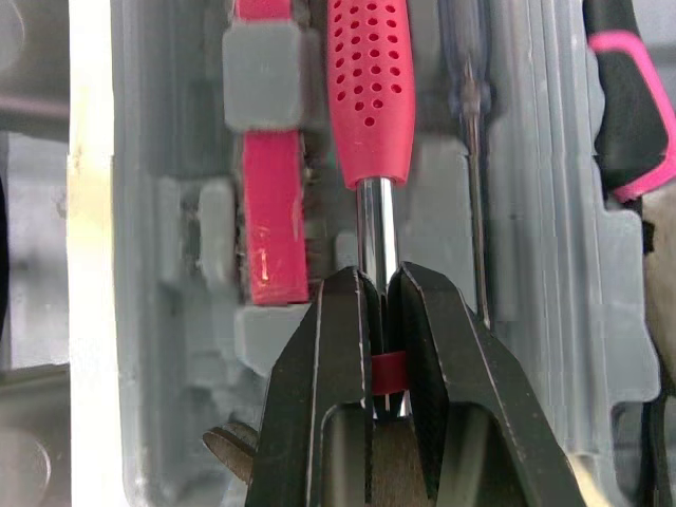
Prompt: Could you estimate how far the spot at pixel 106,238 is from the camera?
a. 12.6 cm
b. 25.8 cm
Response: a.

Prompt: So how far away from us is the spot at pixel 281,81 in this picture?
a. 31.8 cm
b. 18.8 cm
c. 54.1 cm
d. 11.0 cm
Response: d.

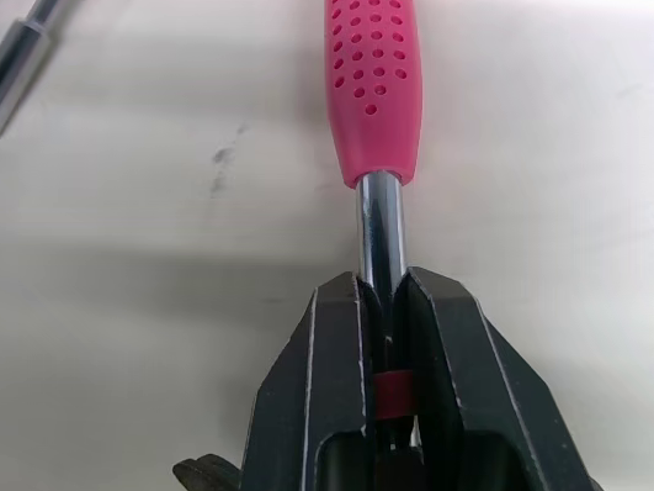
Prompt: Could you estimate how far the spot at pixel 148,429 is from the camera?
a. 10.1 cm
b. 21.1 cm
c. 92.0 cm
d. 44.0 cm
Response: a.

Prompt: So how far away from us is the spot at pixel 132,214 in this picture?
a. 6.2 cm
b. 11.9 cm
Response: b.

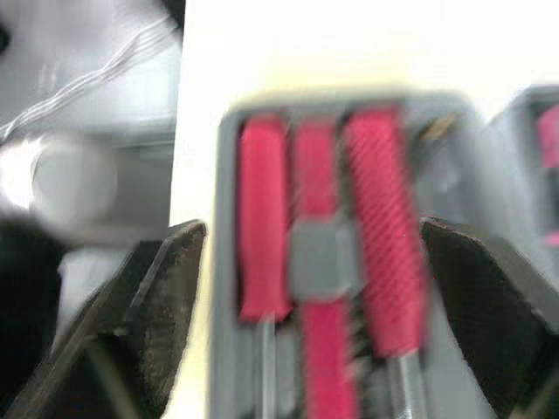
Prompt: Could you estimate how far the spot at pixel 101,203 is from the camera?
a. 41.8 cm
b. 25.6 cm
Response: b.

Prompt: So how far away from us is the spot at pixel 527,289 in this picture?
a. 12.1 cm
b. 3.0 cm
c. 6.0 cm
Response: c.

